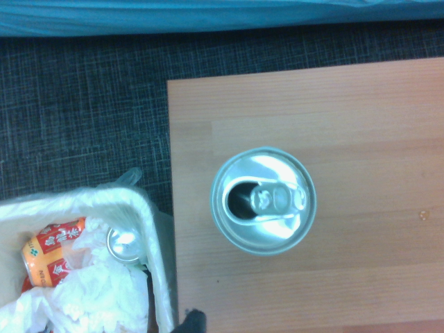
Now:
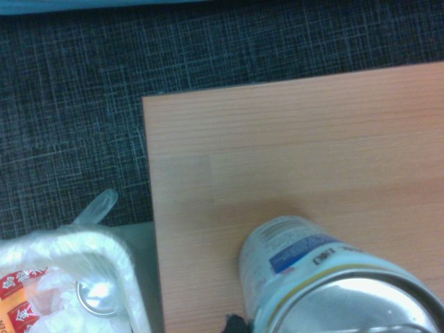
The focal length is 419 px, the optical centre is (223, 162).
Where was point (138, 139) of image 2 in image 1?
[158, 145]
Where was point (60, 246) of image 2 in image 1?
[99, 197]
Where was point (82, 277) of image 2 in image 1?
[113, 225]
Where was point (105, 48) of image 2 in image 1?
[136, 69]
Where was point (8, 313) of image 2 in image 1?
[47, 266]
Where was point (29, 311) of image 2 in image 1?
[63, 267]
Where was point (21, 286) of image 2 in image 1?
[59, 246]
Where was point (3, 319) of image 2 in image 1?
[43, 270]
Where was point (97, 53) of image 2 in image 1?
[129, 72]
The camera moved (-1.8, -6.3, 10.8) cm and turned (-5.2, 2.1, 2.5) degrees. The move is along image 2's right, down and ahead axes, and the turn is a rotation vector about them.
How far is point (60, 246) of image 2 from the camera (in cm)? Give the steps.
Match in image 1: (99, 197)
Lens distortion: small
Without the rotation = (99, 197) rotated by (5.2, -2.1, -2.5) degrees = (83, 165)
Disparity in y = 165 - 246 = -81 px
Pixels from centre = 165 - 162 = 3 px
Depth = (focal length × move down - pixels from centre × move ahead) / disparity = (419 × (-6.3) - 3 × 10.8) / (-81) = (-2639.7 - 32.4) / (-81) = -2672.1 / (-81) = 33.0 cm
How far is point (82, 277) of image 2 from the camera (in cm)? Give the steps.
Match in image 1: (113, 225)
Lens distortion: small
Without the rotation = (113, 225) rotated by (5.2, -2.1, -2.5) degrees = (100, 192)
Disparity in y = 192 - 277 = -85 px
Pixels from centre = 192 - 162 = 30 px
Depth = (focal length × move down - pixels from centre × move ahead) / disparity = (419 × (-6.3) - 30 × 10.8) / (-85) = (-2639.7 - 324) / (-85) = -2963.7 / (-85) = 34.9 cm
